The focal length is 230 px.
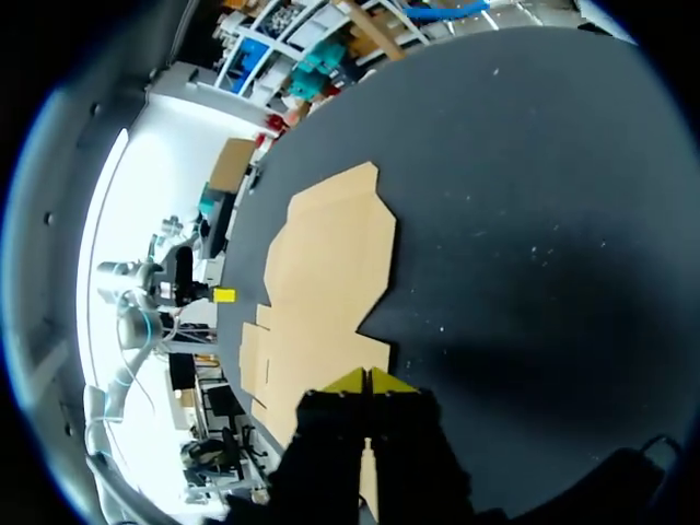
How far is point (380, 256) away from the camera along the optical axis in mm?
201

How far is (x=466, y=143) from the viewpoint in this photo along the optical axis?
157 mm

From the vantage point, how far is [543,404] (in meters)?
0.093

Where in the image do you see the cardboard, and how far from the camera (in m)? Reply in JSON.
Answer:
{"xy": [329, 275], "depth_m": 0.248}

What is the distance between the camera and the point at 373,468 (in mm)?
163

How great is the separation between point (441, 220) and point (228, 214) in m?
1.320

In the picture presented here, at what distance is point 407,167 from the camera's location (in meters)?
0.198

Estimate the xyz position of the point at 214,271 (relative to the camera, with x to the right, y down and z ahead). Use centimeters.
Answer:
(-181.3, -10.9, 231.2)

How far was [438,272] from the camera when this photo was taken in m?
0.163

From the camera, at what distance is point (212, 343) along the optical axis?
1.575 m

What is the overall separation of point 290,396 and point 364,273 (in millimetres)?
205

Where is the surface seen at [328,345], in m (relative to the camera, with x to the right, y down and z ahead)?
(-0.040, 0.068, 0.233)

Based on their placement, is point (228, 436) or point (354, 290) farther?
point (228, 436)

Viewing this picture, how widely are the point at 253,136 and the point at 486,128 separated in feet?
12.463

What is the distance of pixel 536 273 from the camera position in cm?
11.3

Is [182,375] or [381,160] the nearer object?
[381,160]

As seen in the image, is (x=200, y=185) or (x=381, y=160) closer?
(x=381, y=160)

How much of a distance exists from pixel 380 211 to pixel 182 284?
14.73 inches
